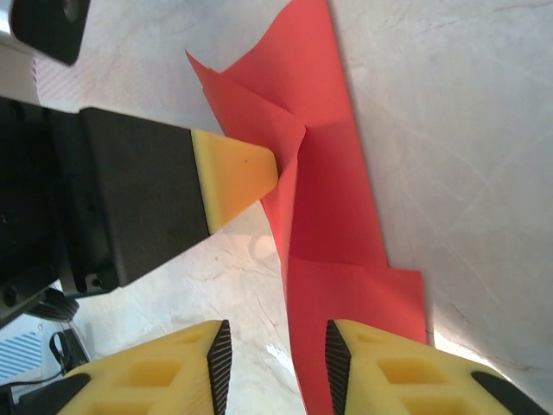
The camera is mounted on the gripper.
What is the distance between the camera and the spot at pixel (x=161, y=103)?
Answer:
21.2 cm
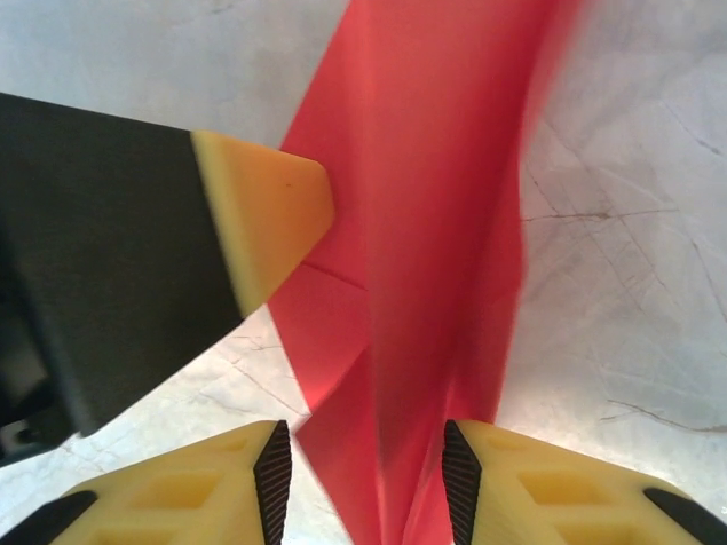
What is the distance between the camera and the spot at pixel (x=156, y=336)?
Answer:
7.6 cm
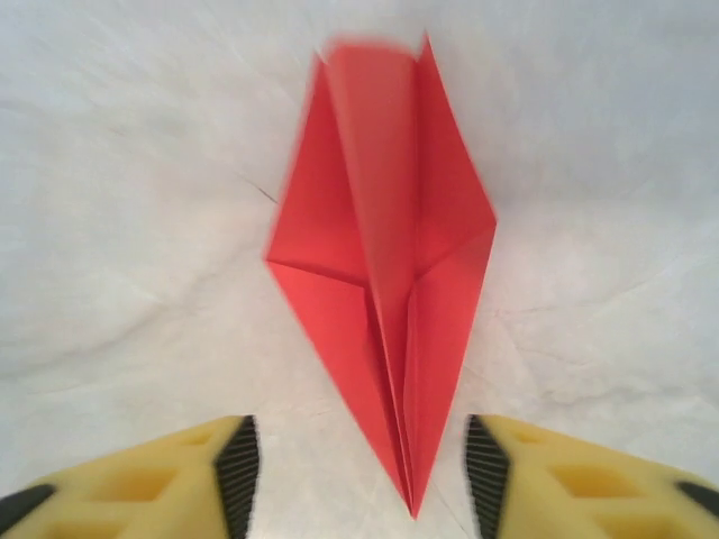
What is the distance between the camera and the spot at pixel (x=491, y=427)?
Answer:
8.0 cm
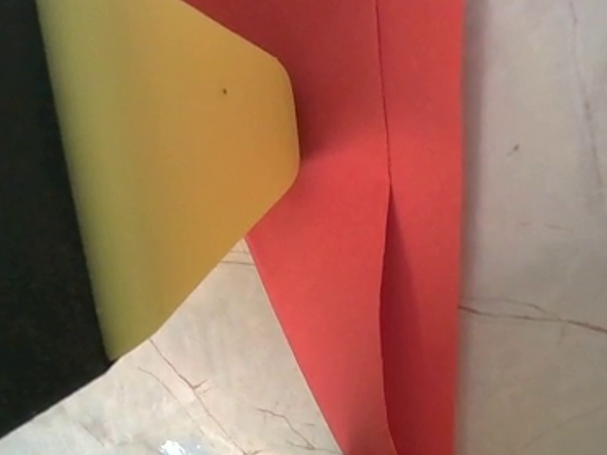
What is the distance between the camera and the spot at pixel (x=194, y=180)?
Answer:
6.2 cm
